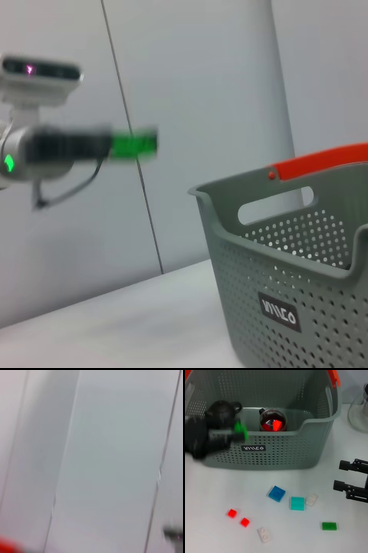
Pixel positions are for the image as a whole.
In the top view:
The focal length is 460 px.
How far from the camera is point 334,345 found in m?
0.328

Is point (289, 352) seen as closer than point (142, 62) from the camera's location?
Yes

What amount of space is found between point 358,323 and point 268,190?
0.291m

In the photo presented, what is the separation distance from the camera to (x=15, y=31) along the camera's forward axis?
2.511ft

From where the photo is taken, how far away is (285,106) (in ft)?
3.125

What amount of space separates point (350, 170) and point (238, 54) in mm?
398

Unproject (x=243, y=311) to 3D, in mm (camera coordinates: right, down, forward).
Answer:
(59, 126, 460)

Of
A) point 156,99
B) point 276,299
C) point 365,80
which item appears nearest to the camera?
point 276,299

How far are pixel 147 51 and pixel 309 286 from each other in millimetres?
618

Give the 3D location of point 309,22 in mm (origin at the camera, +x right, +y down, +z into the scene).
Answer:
(214, -276, 806)

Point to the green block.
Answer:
(134,144)

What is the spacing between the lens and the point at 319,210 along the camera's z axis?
60.5cm

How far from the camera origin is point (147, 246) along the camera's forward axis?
0.891 meters

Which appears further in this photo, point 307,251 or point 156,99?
point 156,99

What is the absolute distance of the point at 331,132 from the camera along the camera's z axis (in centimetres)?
82.9

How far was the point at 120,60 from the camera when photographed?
82.8cm

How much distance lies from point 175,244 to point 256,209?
180 mm

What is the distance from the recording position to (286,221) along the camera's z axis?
595 millimetres
